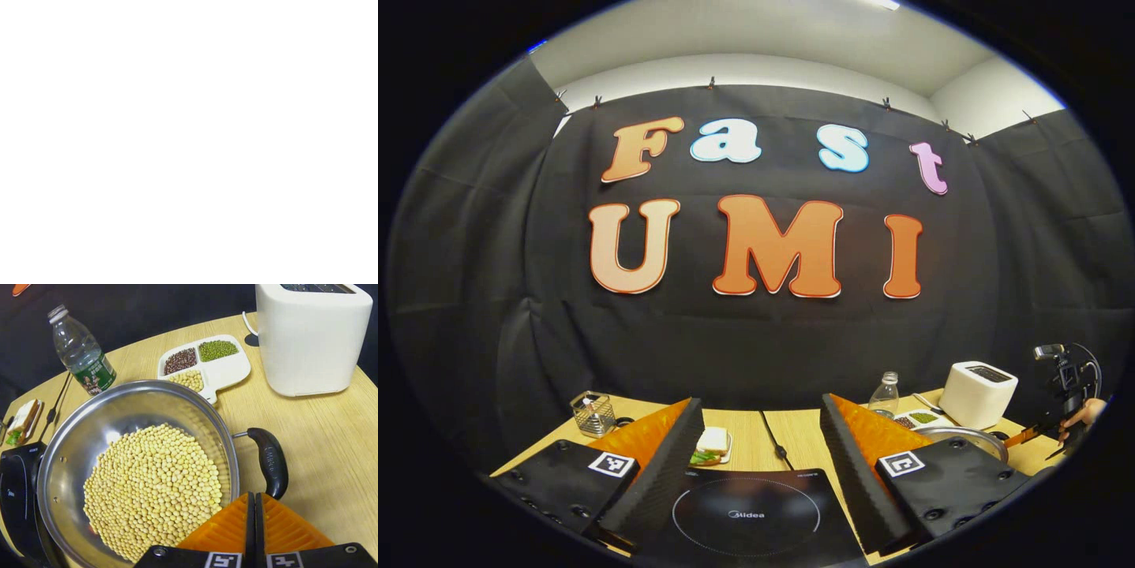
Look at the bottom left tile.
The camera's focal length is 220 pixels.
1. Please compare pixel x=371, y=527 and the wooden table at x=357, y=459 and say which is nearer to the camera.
Pixel x=371, y=527
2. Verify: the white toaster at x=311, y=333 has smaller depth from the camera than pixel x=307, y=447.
Yep
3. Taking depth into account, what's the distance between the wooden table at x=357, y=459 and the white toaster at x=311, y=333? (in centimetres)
~17.1 centimetres
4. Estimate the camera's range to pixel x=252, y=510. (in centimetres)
~11.2 centimetres
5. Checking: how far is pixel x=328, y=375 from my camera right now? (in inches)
~8.2 inches
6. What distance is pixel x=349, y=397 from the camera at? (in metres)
~0.226 metres
